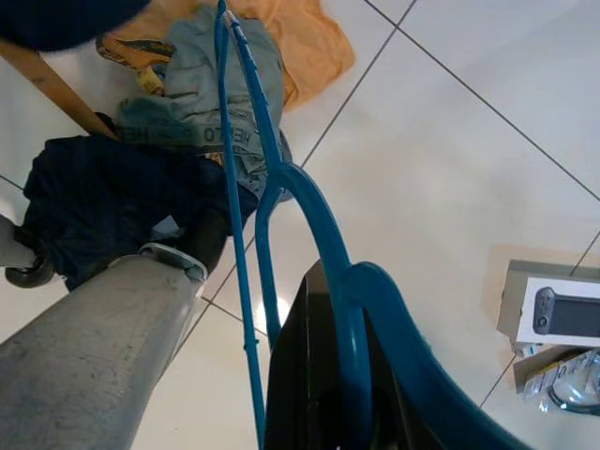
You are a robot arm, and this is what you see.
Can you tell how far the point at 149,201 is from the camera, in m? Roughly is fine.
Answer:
Roughly 0.55 meters
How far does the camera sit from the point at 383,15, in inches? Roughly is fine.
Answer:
Roughly 25 inches
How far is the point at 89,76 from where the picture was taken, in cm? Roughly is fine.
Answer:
Roughly 59 centimeters
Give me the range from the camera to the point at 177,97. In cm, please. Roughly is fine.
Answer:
Roughly 56 centimeters
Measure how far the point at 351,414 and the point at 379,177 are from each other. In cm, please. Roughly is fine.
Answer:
Roughly 64 centimeters
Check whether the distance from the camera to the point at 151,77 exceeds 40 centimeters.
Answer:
Yep
